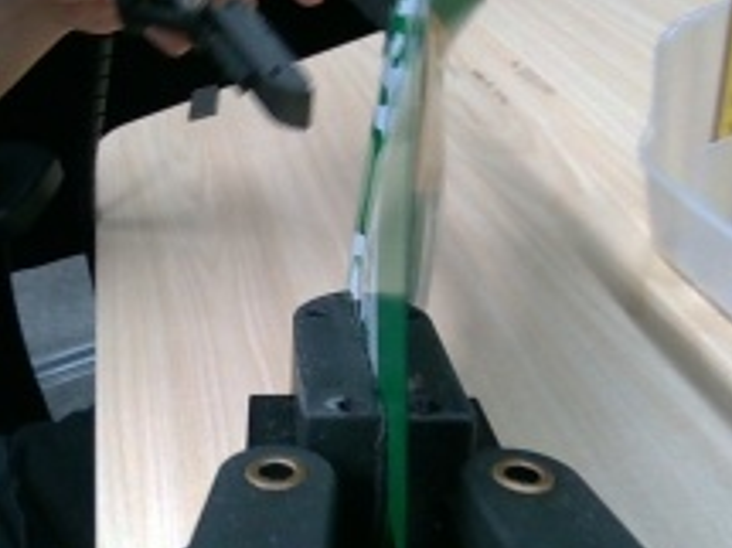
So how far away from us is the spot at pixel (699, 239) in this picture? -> 11.2 in
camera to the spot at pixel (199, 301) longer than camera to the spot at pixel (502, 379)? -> yes
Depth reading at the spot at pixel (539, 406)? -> 11.3 in
